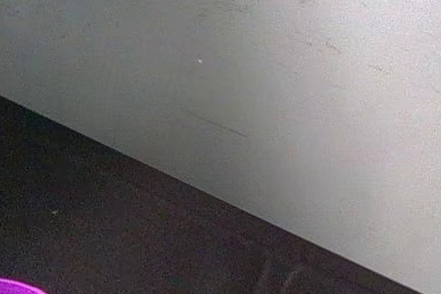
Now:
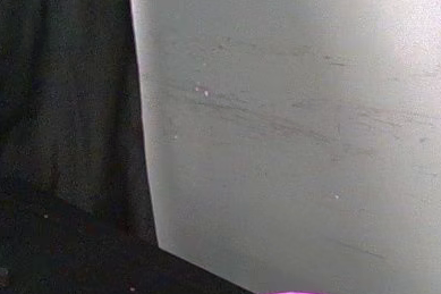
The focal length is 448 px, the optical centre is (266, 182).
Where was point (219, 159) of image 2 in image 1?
[57, 0]
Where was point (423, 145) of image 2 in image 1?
[302, 7]
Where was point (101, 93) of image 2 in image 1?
out of view
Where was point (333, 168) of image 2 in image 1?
[199, 25]
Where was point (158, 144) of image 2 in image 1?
out of view
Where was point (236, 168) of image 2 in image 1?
[79, 14]
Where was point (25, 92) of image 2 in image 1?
out of view
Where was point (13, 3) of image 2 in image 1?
out of view
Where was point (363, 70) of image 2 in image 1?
out of view
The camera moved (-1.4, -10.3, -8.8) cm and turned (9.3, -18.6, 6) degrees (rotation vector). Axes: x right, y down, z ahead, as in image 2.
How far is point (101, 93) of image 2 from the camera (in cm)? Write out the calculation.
Same point in image 1: out of view, so can't triangulate
Depth by eye ≈ 94.2 cm
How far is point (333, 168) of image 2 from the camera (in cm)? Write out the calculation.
Same point in image 1: (199, 25)
Lens distortion: small
With the camera's turn undone = (199, 25) rotated by (-9.3, 18.6, -6) degrees = (334, 103)
Shift in y = 103 - 168 = -65 px
Pixels from centre = 103 - 182 = -79 px
Depth = (focal length * move down - pixels from centre * move ahead) / shift = (448 * (-10.3) - (-79) * (-8.8)) / (-65) = (-4614.4 - 695.2) / (-65) = -5309.6 / (-65) = 81.7 cm
